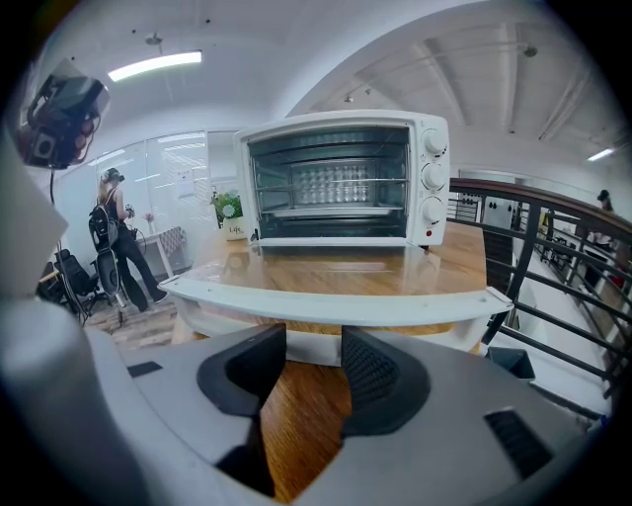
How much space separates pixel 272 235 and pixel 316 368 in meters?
0.280

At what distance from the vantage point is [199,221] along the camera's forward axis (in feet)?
7.817

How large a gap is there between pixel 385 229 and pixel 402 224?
36mm

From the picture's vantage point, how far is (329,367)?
121 mm

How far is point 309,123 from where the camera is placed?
0.713 ft

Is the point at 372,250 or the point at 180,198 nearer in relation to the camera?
the point at 372,250

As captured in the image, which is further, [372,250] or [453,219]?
[453,219]

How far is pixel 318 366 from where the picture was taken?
11.7 cm

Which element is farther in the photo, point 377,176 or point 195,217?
point 195,217

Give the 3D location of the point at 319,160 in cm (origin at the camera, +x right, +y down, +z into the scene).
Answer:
(1.1, -28.5, 42.7)

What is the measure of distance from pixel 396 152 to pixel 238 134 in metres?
0.337

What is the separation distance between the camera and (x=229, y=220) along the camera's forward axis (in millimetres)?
452

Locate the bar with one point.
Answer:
(336,302)

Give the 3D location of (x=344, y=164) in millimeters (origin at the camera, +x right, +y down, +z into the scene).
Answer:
(89, -274, 429)

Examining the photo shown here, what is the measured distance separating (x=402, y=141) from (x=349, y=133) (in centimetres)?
10.7

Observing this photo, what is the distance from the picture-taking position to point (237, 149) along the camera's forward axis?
0.252 m

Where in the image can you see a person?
[127, 246]

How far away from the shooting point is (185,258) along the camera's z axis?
230.7cm

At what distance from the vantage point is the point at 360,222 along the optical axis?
11.99 inches
